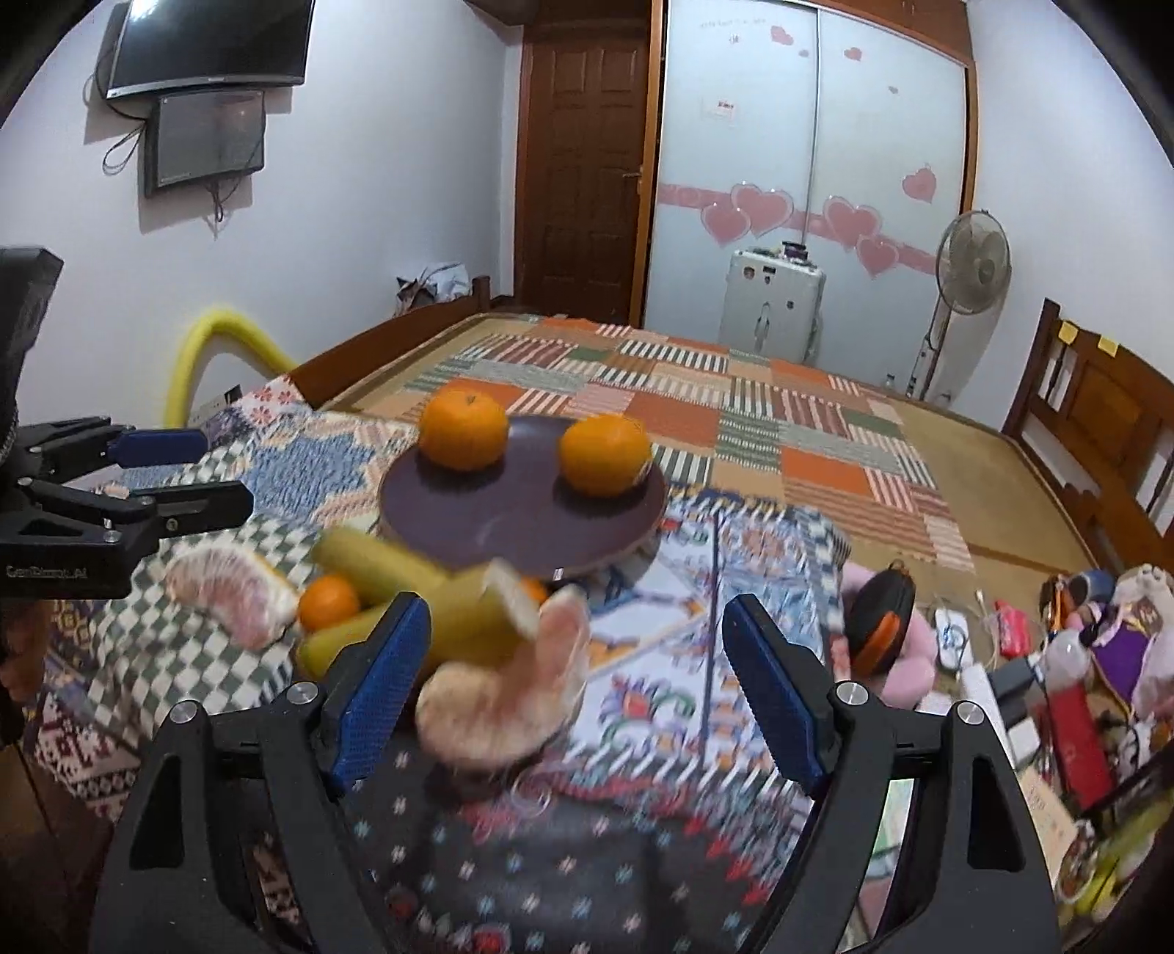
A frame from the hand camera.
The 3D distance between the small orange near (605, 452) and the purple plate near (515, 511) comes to 2.8 inches.
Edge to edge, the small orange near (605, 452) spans 2.4 inches.
